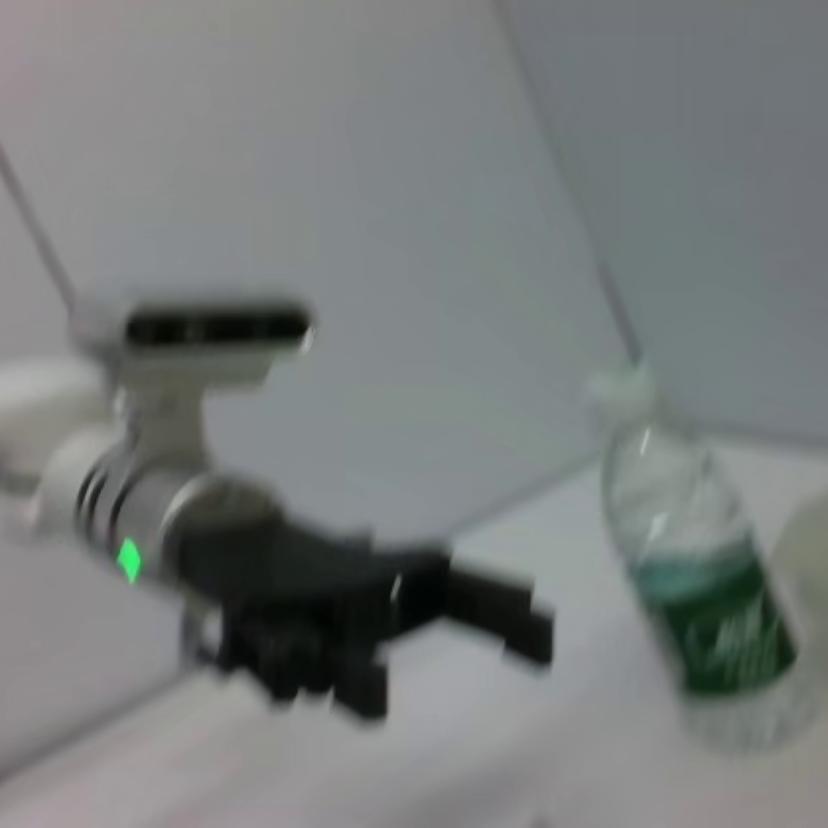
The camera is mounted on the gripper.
How wide is the bottle near <679, 527> from the gripper's point of view in centimetres?
5.5
So how long's the bottle near <679, 527> in centimetres?
17.8
